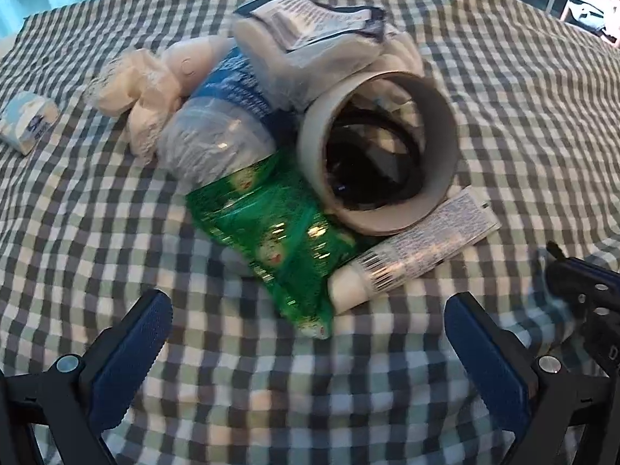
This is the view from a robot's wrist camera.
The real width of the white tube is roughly 2.4 centimeters.
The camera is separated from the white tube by 17.5 centimeters.
